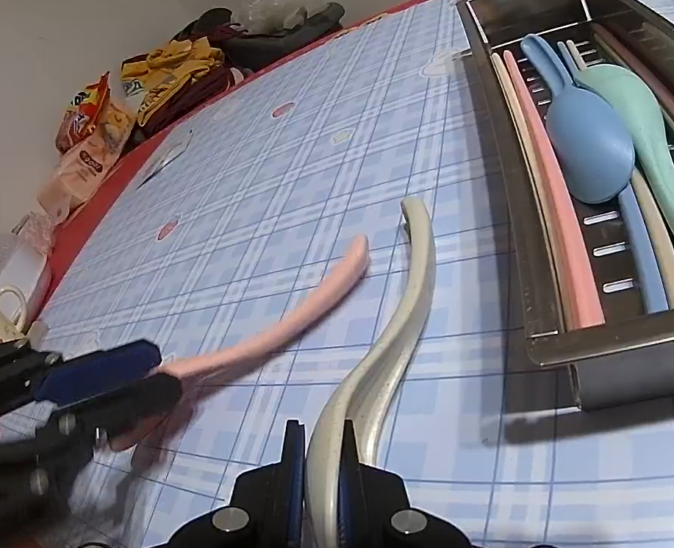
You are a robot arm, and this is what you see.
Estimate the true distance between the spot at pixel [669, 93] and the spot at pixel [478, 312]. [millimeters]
138mm
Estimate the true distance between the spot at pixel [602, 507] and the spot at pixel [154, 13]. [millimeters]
1473mm
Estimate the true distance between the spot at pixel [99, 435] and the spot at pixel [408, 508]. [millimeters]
119mm
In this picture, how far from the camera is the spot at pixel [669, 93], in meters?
0.149m
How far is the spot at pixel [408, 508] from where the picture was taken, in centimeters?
8.2cm
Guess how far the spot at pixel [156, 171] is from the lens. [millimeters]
544mm
